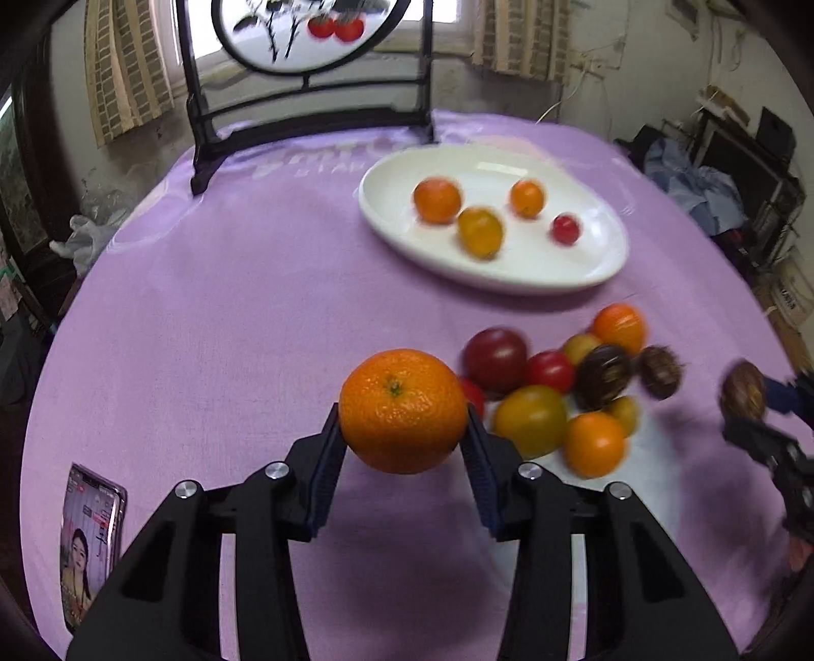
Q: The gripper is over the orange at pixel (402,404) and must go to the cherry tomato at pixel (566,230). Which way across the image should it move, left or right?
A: right
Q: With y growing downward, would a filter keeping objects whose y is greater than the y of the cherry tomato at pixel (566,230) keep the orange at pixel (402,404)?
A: yes
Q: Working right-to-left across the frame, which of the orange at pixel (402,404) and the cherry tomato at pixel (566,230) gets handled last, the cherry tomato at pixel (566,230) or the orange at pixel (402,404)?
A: the orange
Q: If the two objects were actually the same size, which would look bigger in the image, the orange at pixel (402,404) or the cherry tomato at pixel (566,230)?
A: the orange
